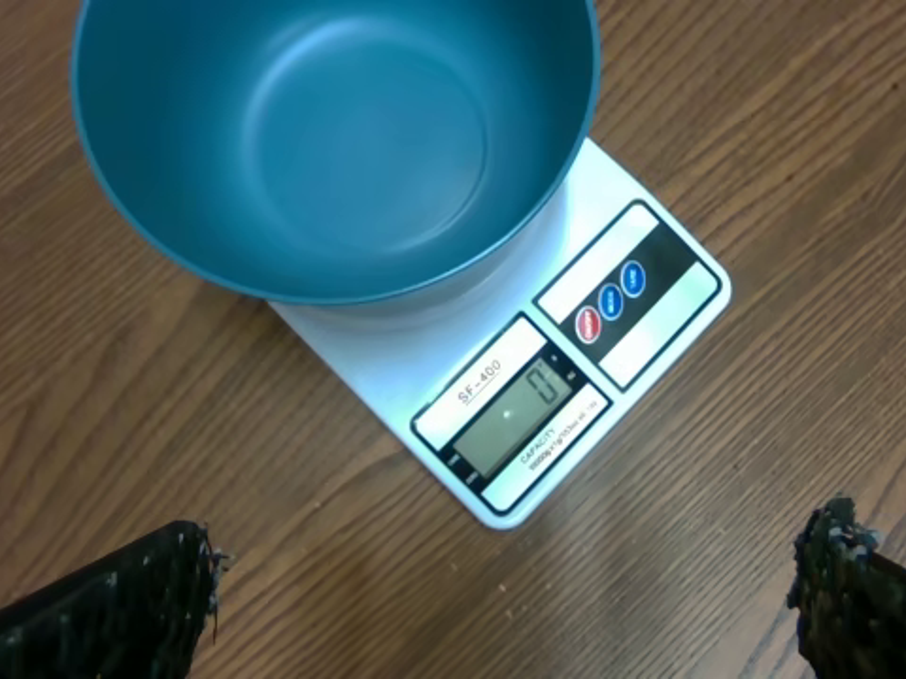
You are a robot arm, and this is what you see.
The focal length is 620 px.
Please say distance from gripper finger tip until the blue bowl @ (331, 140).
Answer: 8.4 inches.
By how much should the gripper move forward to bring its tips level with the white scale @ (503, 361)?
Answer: 6.2 inches.
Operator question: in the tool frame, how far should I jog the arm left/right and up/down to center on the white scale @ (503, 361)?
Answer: Left by 0.1 inches; down by 1.9 inches.
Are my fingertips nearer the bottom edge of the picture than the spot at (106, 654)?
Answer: No.
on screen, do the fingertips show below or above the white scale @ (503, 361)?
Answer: Below.
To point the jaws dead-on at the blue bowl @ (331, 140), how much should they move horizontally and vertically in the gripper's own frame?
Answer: Left by 3.0 inches; up by 1.4 inches.
